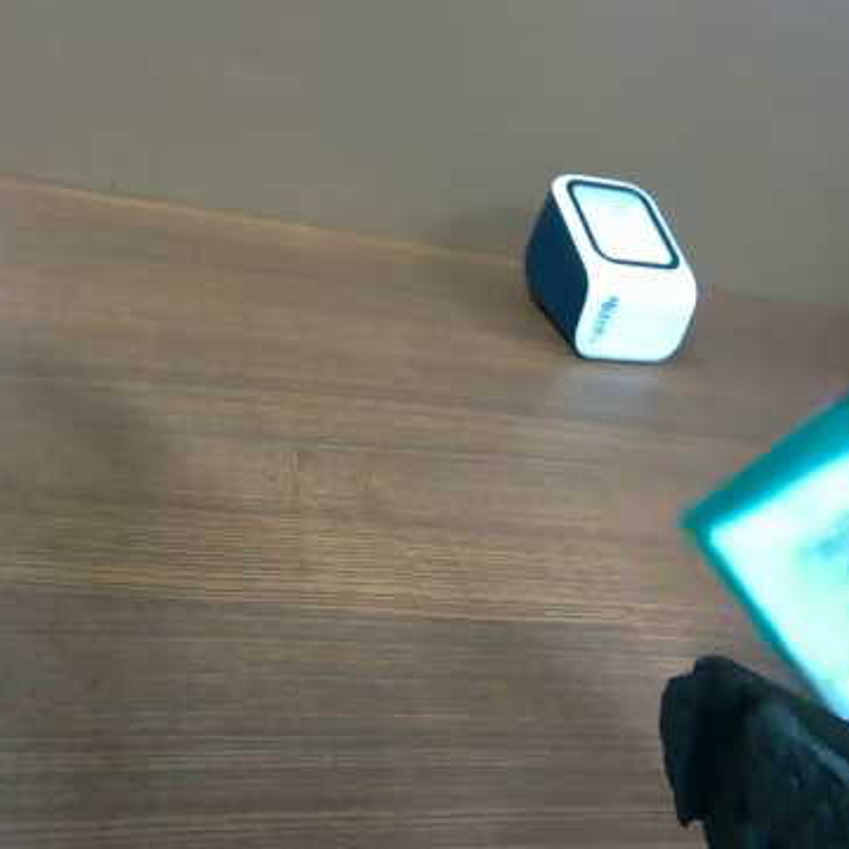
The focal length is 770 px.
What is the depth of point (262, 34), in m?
0.528
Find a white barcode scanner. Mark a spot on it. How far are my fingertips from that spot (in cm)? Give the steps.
Where the fingertips would meet: pixel (313, 698), depth ≈ 9.5 cm
White barcode scanner: pixel (609, 272), depth ≈ 50.4 cm
Forward = object depth − fingertip depth = 50.4 − 9.5 = 40.9 cm
Right of the fingertips ≈ 19.1 cm
Down from the fingertips ≈ -13.6 cm
Straight-line distance = √(forward² + right² + down²) = √(40.9² + 19.1² + (-13.6)²) = 47.1 cm
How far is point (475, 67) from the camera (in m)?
0.554
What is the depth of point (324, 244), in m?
0.593
